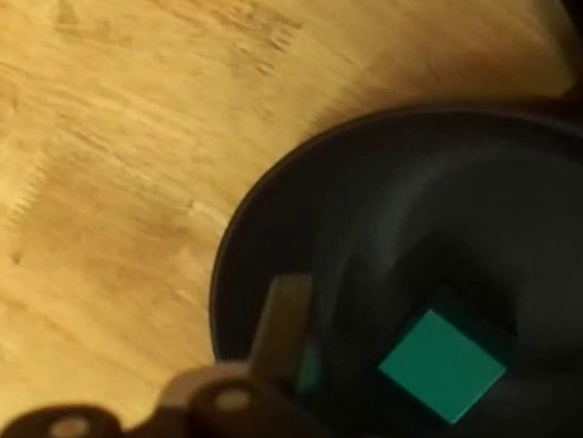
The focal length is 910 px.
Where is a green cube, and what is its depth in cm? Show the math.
Position in the image: (439, 366)
Edge pixels: (403, 337), (478, 398)
Size in the image = sqrt((478 - 403)**2 + (398 - 337)**2) = 97 px
True size ~ 3.2 cm
Distance = focal length * true size / size in the image = 910 * 3.2 / 97 = 30.0 cm
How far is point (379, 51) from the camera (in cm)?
31.5
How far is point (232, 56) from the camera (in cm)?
31.6
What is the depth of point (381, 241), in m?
0.304
